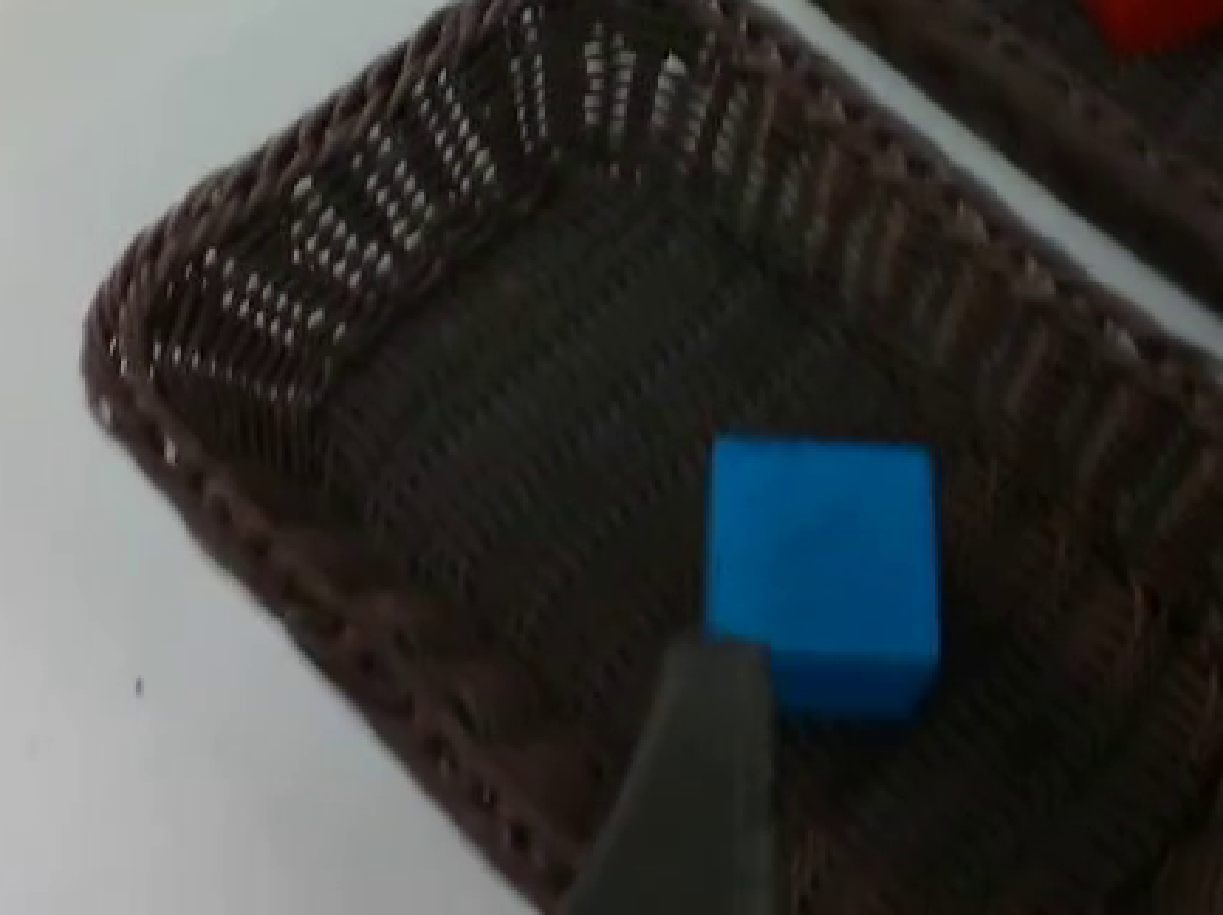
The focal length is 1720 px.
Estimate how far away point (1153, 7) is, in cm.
47.1
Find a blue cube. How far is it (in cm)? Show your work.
Location: (820, 563)
Opposite edges: (823, 441), (823, 715)
Apparent span = 715 - 441 = 274 px
Real span ≈ 6.4 cm
Depth = focal length · real span / apparent span = 1720 · 6.4 / 274 = 40.2 cm
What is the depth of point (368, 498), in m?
0.433
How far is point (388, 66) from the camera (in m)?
0.435
